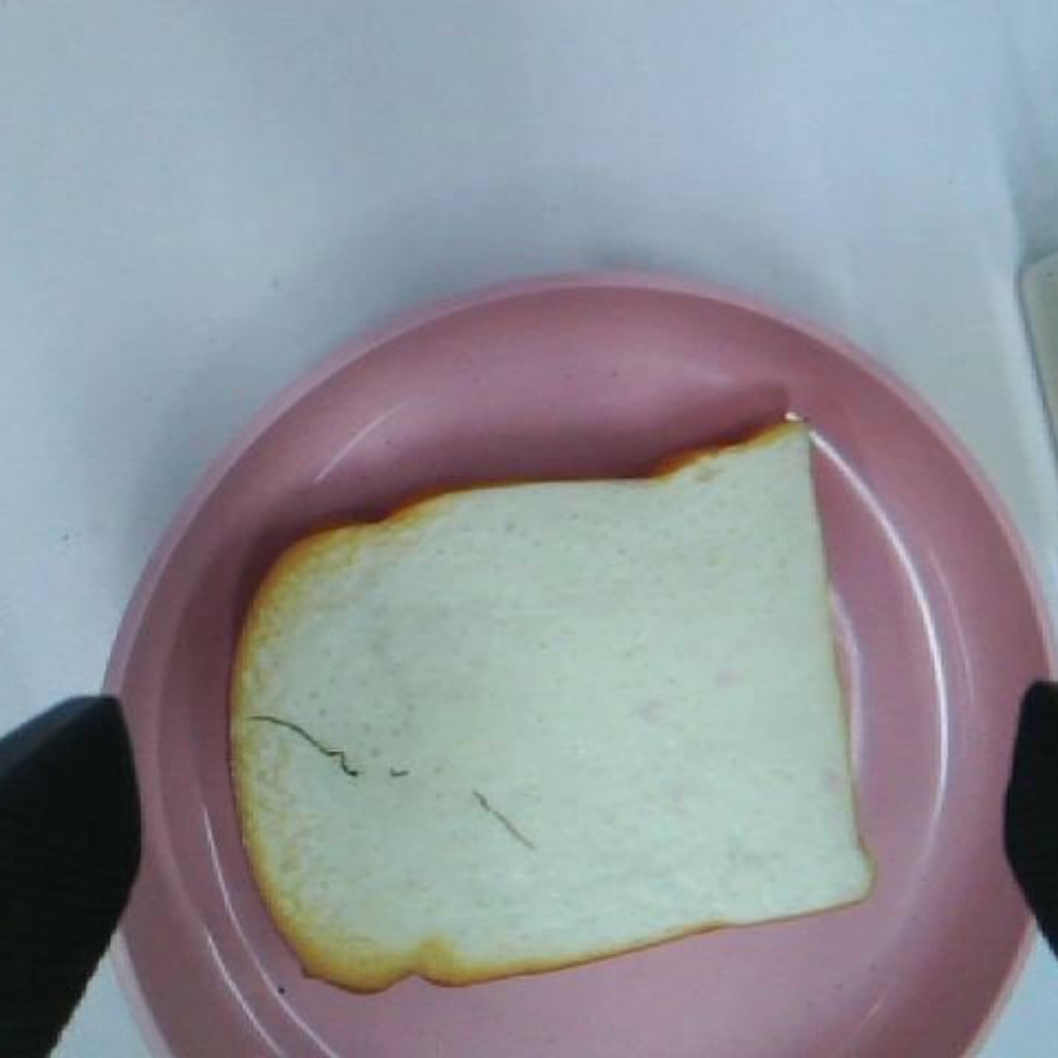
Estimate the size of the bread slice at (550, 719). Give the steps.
Actual span: about 13.0 cm
Edges: (236, 785), (834, 661)
Apparent span = sqrt((834 - 236)^2 + (785 - 661)^2) = 611 px
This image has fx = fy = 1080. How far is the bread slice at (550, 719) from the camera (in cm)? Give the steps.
Depth = focal length * actual span / apparent span = 1080 * 13.0 / 611 = 23.0 cm
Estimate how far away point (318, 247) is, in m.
0.245
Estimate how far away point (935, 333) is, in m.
0.280
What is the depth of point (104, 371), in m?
0.234
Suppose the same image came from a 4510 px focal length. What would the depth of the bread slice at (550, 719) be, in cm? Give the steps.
Depth = focal length * actual span / apparent span = 4510 * 13.0 / 611 = 96.0 cm
